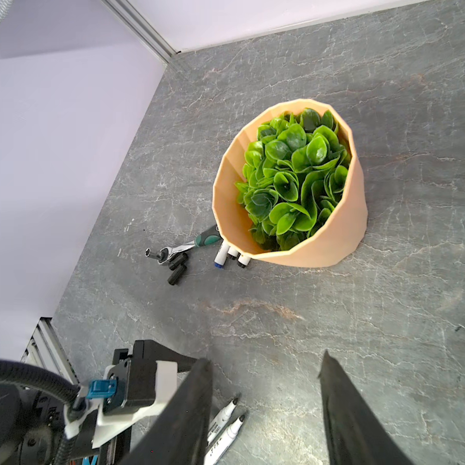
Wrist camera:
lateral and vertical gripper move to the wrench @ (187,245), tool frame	left: 125mm, down: 135mm
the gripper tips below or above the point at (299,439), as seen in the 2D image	above
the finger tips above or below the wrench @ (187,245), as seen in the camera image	below
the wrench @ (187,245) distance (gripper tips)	358mm
